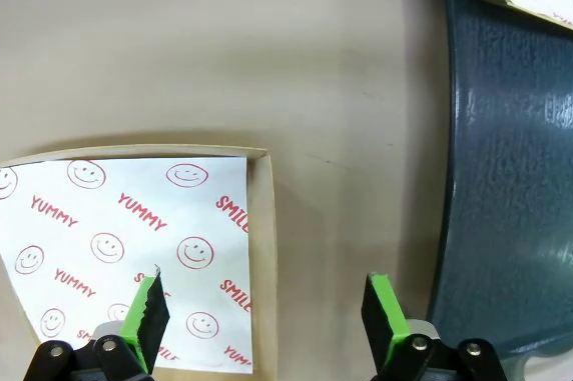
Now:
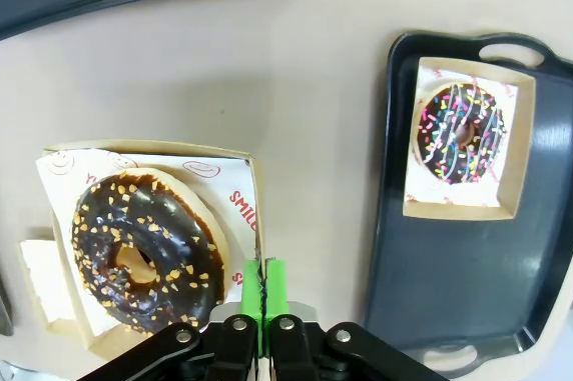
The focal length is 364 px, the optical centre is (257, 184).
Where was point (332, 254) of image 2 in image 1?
[348, 150]
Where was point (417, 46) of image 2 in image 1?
out of view
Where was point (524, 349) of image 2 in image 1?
out of view
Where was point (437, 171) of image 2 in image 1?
out of view
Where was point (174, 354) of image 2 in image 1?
on the gripper
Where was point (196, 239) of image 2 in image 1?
moved
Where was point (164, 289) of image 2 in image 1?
out of view
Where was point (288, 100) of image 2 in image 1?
out of view
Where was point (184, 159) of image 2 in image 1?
moved
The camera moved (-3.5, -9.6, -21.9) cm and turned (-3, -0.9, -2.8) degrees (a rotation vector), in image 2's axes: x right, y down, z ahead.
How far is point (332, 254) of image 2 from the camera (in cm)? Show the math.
In image 1: (348, 150)
Lens distortion: small
Without the rotation = (348, 150) rotated by (3, 0.9, 2.8) degrees = (357, 135)
Parallax in y = 135 - 254 = -119 px
Pixels from centre = 135 - 184 = -49 px
Depth = (focal length × move down - pixels from centre × move ahead) / parallax = (364 × (-9.6) - (-49) × (-21.9)) / (-119) = (-3494.4 - 1073.1) / (-119) = -4567.5 / (-119) = 38.4 cm
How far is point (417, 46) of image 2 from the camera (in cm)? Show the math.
In image 1: out of view, so can't triangulate
Depth ≈ 28.6 cm
